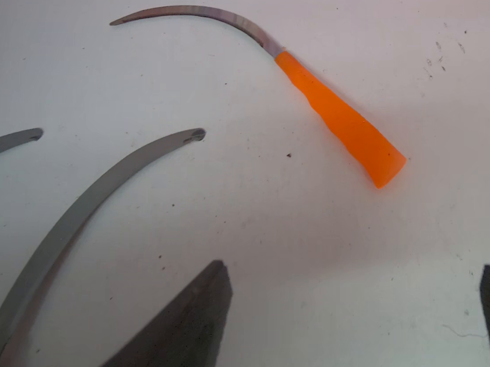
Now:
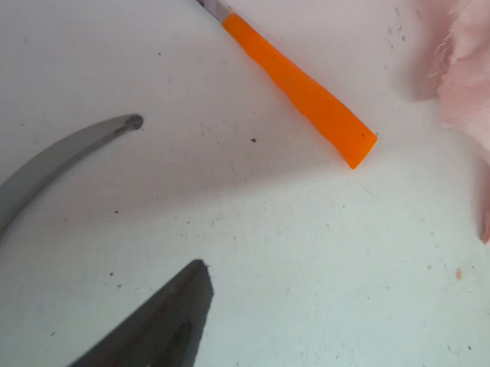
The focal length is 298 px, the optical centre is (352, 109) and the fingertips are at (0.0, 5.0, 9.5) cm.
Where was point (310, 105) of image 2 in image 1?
[340, 125]
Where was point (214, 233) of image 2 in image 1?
[244, 234]
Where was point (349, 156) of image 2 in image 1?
[376, 176]
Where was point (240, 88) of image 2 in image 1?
[283, 111]
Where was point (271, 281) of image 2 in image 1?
[289, 291]
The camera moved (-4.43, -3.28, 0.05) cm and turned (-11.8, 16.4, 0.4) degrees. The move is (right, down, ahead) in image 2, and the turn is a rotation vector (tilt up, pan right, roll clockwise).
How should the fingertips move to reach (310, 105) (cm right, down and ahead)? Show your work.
Same point in image 1: (340, 125)
Lens distortion: small
Without the rotation = (340, 125) rotated by (11.8, -16.4, -0.4) degrees = (250, 62)
Parallax in x = 250 - 310 = -60 px
Pixels from centre = 250 - 352 = -102 px
Depth = (focal length * move right - pixels from centre * move ahead) / parallax = (298 * (-4.43) - (-102) * 0.05) / (-60) = (-1320.14 - (-5.1)) / (-60) = -1315.04 / (-60) = 21.9 cm
Right of the camera = (x - centre x) * depth / focal length = (310 - 352) * 21.9 / 298 = -3.1 cm
Down from the camera = (y - centre y) * depth / focal length = (105 - 109) * 21.9 / 298 = -0.3 cm
Offset = (right, down, depth) - fingertips = (-3.1, -0.3, 21.9) - (0.0, 5.0, 9.5) = (-3.1, -5.3, 12.4) cm
Between the fingers? no
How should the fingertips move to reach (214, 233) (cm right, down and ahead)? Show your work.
Same point in image 1: (244, 234)
Lens distortion: small
Without the rotation = (244, 234) rotated by (11.8, -16.4, -0.4) degrees = (146, 181)
Parallax in x = 146 - 214 = -68 px
Pixels from centre = 146 - 352 = -206 px
Depth = (focal length * move right - pixels from centre * move ahead) / parallax = (298 * (-4.43) - (-206) * 0.05) / (-68) = (-1320.14 - (-10.3)) / (-68) = -1309.84 / (-68) = 19.3 cm
Right of the camera ~ -9.0 cm
Down from the camera ~ 7.6 cm
Offset = (right, down, depth) - fingertips = (-9.0, 7.6, 19.3) - (0.0, 5.0, 9.5) = (-9.0, 2.6, 9.8) cm
Between the fingers? no
